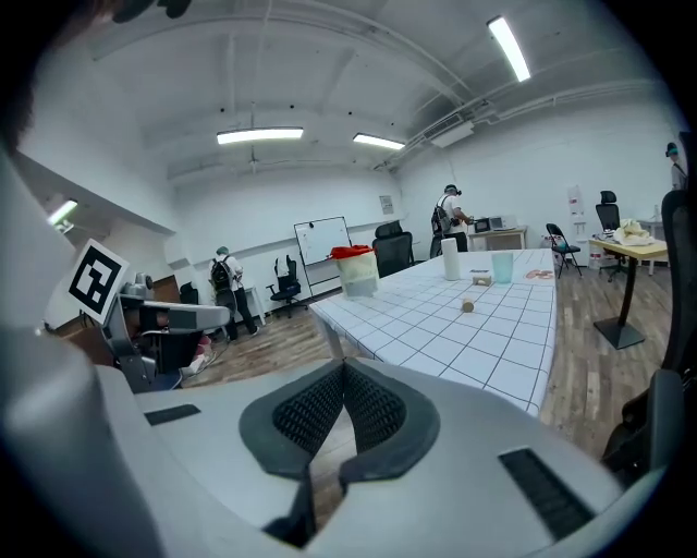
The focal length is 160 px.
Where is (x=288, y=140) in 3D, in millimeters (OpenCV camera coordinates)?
(-1116, -2607, 2537)

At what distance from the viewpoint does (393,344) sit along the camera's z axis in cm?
33.9

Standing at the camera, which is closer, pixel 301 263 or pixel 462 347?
pixel 462 347

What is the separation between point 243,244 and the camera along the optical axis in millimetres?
3010

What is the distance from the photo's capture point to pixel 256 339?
7.454ft

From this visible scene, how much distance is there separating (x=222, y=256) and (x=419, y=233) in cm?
485.1

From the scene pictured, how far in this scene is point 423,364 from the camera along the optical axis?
0.258 metres

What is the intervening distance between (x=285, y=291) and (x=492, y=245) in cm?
456.4

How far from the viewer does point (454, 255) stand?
59.6 cm

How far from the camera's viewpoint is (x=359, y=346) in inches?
15.23

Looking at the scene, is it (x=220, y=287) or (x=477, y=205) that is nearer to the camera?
(x=220, y=287)

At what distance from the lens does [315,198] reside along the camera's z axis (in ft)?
11.866

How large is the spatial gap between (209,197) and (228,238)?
3.176 feet

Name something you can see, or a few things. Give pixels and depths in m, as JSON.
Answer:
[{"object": "orange-red lid", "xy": [351, 252], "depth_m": 0.646}]

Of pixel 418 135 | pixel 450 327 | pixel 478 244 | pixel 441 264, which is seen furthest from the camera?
pixel 478 244

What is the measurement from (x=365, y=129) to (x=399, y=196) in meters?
2.394

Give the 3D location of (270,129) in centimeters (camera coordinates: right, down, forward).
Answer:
(-104.3, -202.5, 170.4)

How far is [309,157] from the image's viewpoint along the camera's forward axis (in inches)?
127.60
